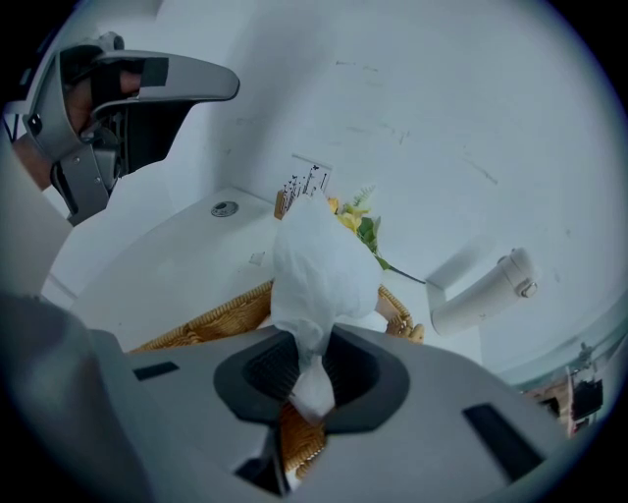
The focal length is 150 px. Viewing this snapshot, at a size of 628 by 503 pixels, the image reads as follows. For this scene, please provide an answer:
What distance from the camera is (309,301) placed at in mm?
96

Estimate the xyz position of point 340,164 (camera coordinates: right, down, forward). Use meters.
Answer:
(0.044, -0.151, 0.238)

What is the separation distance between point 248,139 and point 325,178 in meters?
0.208

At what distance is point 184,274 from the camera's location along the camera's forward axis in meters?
0.187

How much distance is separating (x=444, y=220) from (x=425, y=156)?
11.4 cm

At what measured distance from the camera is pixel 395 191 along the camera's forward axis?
223 millimetres

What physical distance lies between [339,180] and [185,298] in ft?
1.025

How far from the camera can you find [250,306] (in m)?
0.121

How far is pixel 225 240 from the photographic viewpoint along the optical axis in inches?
9.82

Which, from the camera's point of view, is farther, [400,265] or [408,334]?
[400,265]

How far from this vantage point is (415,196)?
0.697ft

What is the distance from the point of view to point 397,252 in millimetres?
278

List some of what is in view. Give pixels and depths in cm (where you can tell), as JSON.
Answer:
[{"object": "white tissue", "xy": [321, 262]}, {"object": "woven wicker box", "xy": [200, 321], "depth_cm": 8.9}]

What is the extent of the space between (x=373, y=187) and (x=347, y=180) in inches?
1.84

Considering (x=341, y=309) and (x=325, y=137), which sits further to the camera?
(x=325, y=137)

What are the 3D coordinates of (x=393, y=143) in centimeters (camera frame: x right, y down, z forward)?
(12.0, -16.1, 18.1)

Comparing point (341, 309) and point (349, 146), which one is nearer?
point (341, 309)

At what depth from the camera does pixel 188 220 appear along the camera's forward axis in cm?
26.2
